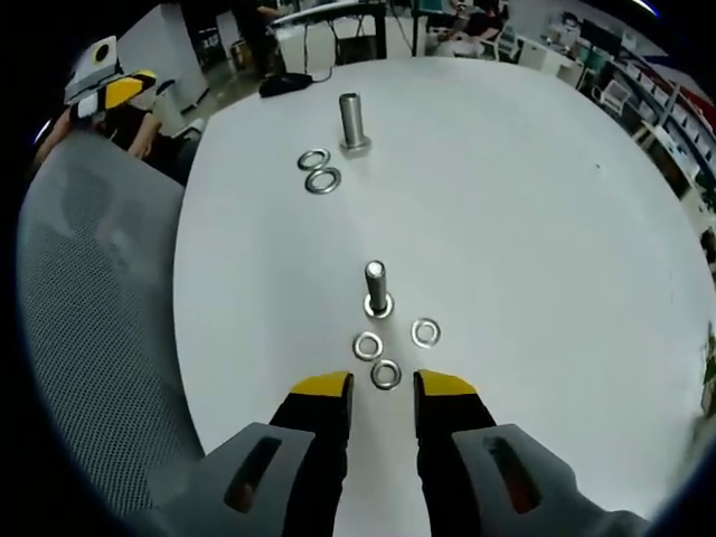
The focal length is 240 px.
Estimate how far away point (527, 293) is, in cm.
15.6
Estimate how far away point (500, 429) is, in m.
0.05
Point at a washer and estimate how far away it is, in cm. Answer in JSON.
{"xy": [384, 364], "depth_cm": 14.2}
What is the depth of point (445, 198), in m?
0.20
